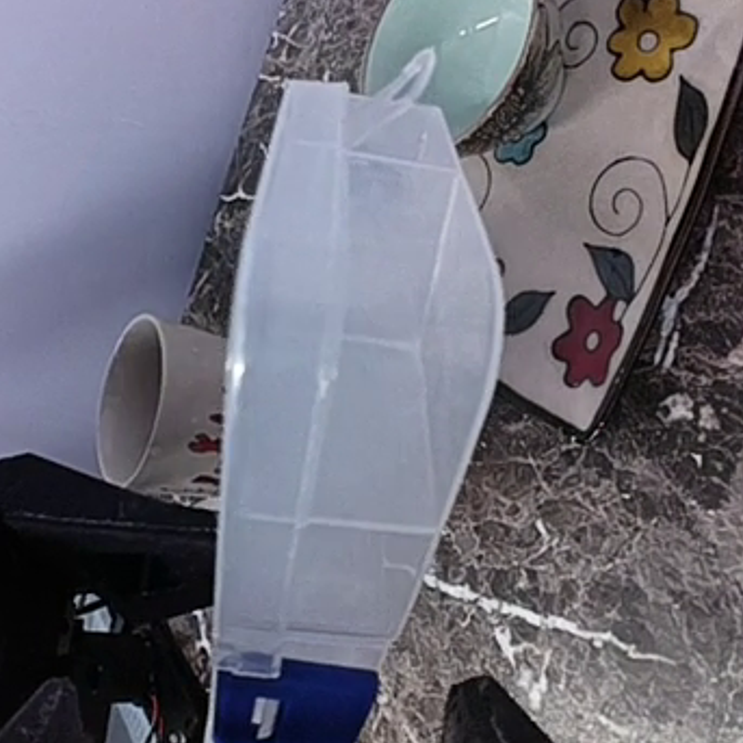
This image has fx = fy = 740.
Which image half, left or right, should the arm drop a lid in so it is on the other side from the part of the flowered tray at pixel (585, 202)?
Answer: left
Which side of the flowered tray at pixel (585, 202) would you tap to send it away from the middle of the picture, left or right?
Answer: left
